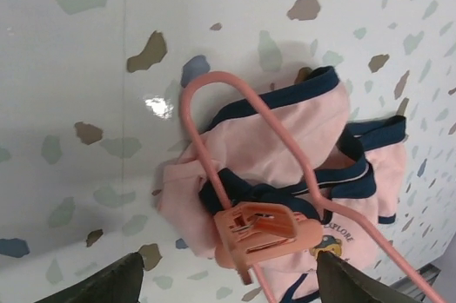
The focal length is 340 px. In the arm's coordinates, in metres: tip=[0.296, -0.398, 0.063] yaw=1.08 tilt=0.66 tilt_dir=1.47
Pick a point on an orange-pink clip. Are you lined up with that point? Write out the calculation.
Orange-pink clip: pixel (258, 232)
Where the gripper would land if lowered straight down: (194, 218)
Gap right in the picture ~ 0.020 m
Gap up in the picture ~ -0.002 m
Picture right, in the arm's axes = (cos(yaw), sin(yaw)) = (cos(1.08), sin(1.08)) = (0.471, 0.882)
Picture up, in the arm's axes = (-sin(yaw), cos(yaw)) = (-0.882, 0.471)
Move = gap right * picture right + gap up * picture up = 0.020 * (0.471, 0.882) + (-0.002) * (-0.882, 0.471) = (0.011, 0.017) m
New position = tip + move = (0.296, -0.398) + (0.011, 0.017) = (0.307, -0.381) m
Distance to move = sqrt(0.011**2 + 0.017**2) = 0.02025 m
Lined up (within 0.02 m)? 0.02025 >= 0.02, so no
